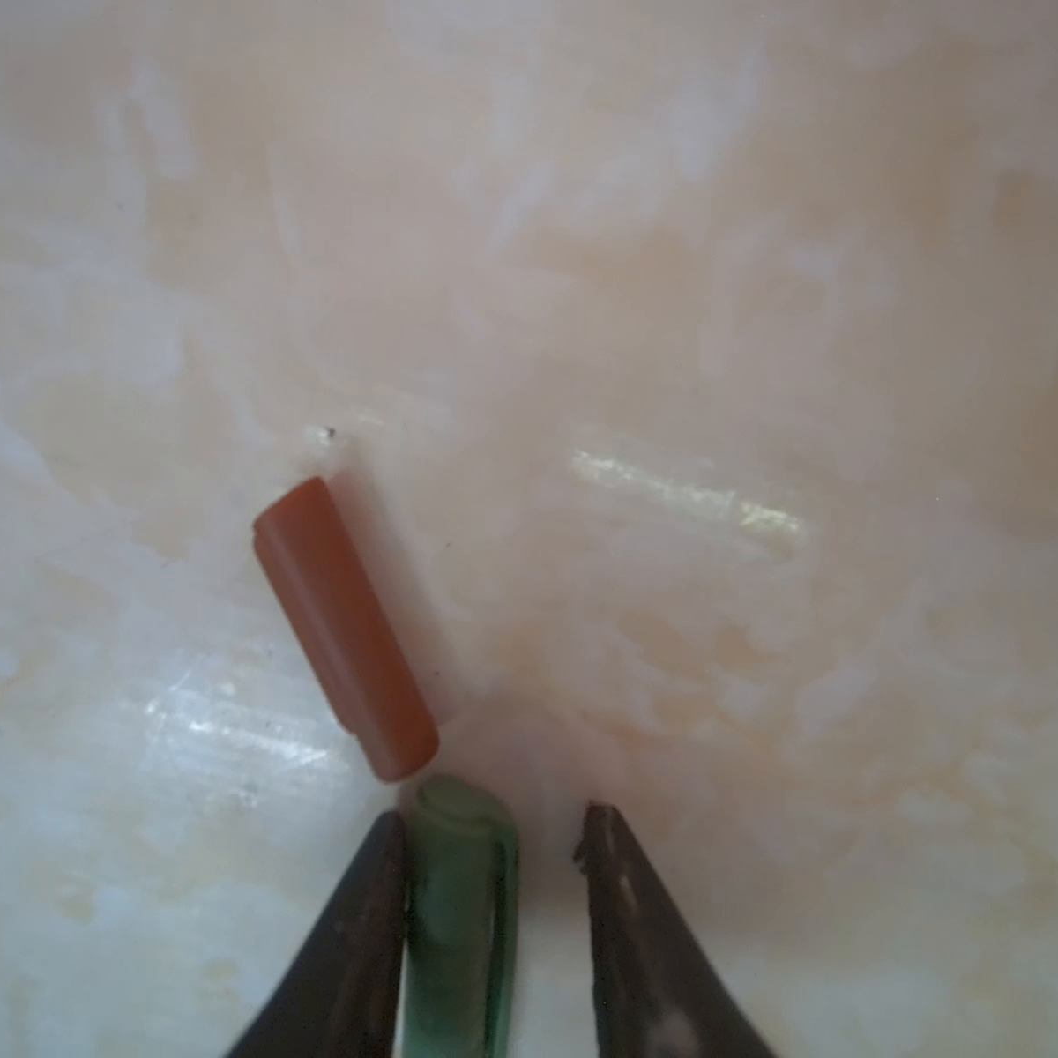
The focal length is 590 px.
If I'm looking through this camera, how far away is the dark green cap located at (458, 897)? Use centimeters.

9.0 cm

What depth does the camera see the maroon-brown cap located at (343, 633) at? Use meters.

0.087 m

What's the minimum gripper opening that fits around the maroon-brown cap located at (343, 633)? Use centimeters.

1.3 cm

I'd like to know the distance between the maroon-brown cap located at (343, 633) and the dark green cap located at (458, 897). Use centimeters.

4.2 cm

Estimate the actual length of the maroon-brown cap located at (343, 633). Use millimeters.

43 mm

